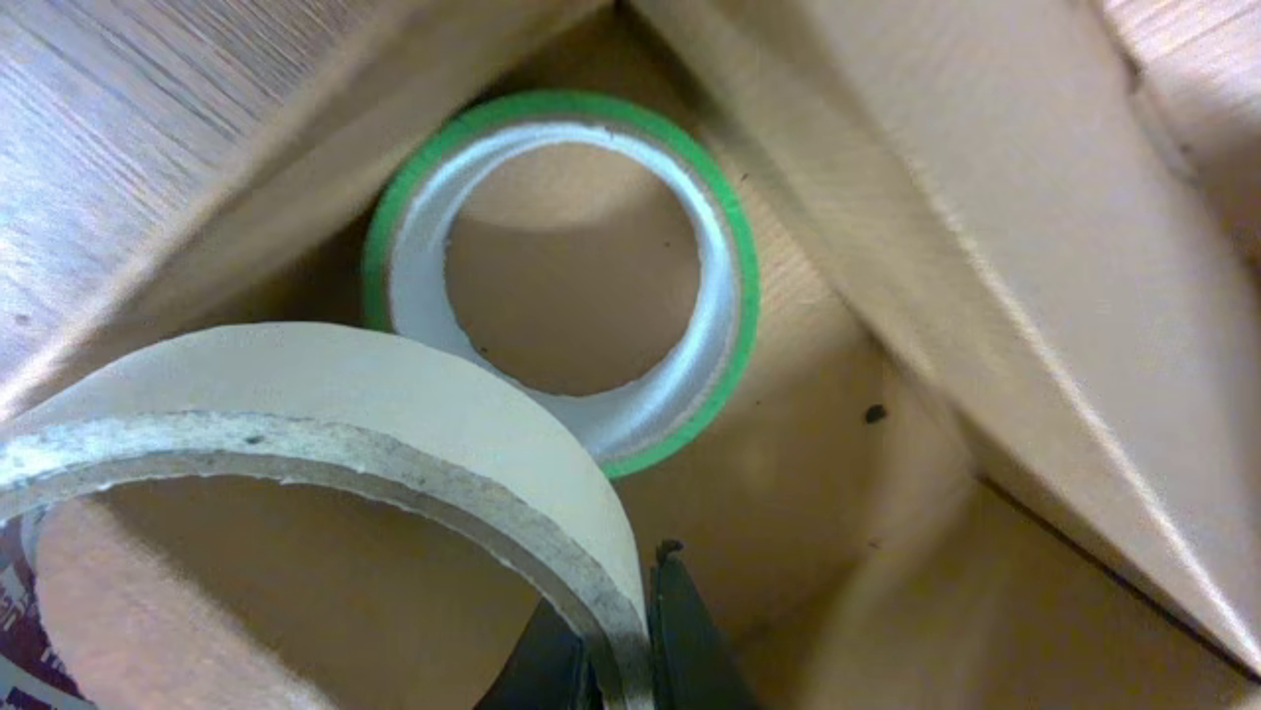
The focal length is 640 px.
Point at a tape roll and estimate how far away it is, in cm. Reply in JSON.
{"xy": [633, 423], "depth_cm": 17.1}
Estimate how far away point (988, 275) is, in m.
0.099
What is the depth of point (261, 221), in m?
0.108
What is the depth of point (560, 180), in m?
0.185
